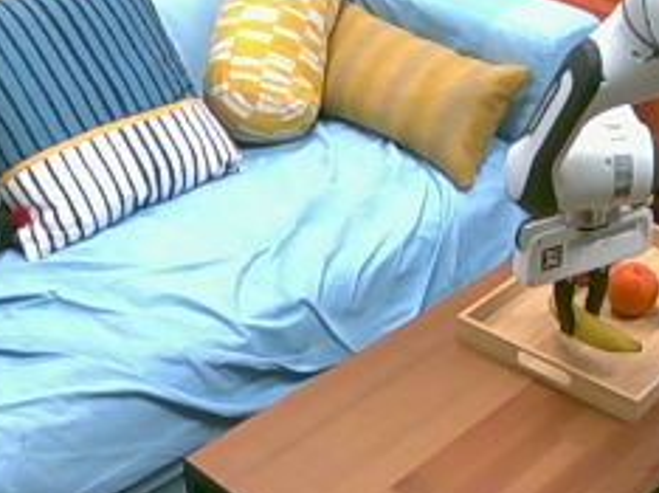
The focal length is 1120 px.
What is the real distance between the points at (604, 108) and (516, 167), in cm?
15.8
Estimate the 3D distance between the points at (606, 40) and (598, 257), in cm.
39.3
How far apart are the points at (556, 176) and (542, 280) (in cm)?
21.6
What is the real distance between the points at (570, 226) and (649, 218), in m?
0.121
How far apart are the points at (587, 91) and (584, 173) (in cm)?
14.1
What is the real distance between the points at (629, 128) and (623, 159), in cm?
4.4
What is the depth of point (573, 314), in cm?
146.8
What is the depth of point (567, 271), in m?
1.420
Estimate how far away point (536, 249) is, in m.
1.378
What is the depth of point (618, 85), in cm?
109.4
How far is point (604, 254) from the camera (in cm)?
143.9
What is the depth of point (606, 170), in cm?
124.1
